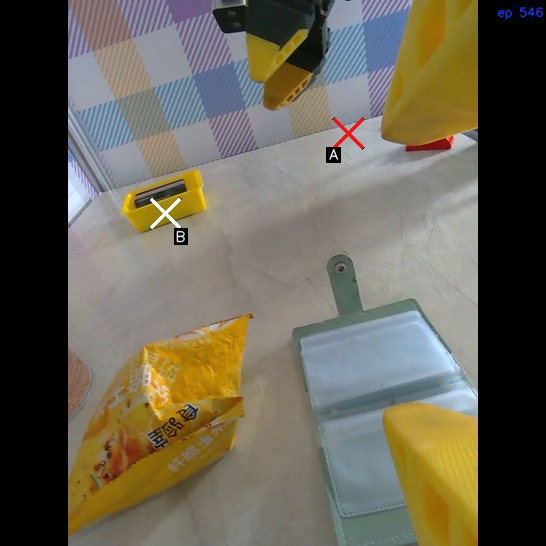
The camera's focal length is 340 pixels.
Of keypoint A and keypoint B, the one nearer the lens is keypoint B.
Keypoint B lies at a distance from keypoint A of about 385 mm.
